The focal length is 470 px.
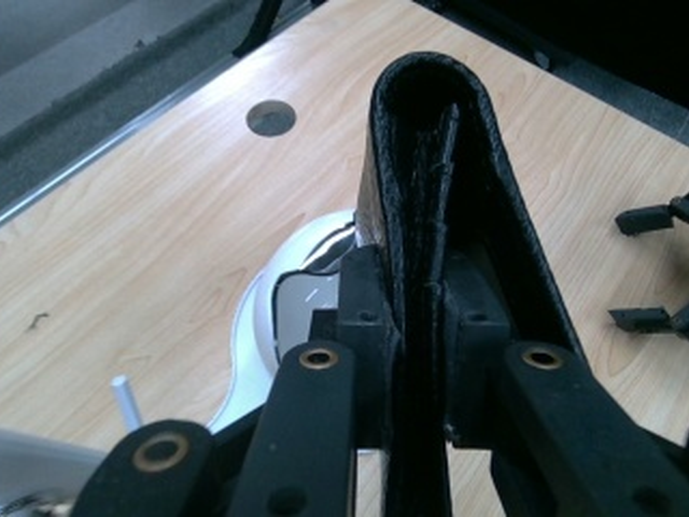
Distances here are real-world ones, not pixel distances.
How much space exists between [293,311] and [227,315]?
12.6 cm

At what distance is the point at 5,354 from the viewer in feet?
1.159

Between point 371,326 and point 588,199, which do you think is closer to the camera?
point 371,326

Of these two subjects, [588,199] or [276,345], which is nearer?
[276,345]

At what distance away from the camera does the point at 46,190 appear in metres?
1.157

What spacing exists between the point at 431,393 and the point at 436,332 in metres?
0.011

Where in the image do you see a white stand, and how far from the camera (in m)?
(270,313), 0.261 m

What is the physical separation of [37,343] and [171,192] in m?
0.160

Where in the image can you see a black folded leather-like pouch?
[438,138]

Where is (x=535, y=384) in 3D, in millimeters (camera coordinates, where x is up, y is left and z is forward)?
(-18, -27, 65)

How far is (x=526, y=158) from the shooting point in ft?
1.474

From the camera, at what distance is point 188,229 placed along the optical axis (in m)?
0.406

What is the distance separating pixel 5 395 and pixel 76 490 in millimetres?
236

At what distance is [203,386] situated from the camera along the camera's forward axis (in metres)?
0.343

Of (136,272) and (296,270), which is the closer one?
(296,270)

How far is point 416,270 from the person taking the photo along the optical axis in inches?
3.62

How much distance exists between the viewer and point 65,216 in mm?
412

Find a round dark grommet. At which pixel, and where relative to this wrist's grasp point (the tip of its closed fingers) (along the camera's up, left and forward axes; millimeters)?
(270, 119), offset (146, 86, 354)

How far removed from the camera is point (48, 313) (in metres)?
0.369

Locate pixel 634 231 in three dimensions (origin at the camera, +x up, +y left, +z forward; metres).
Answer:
(0.023, -0.254, 0.401)
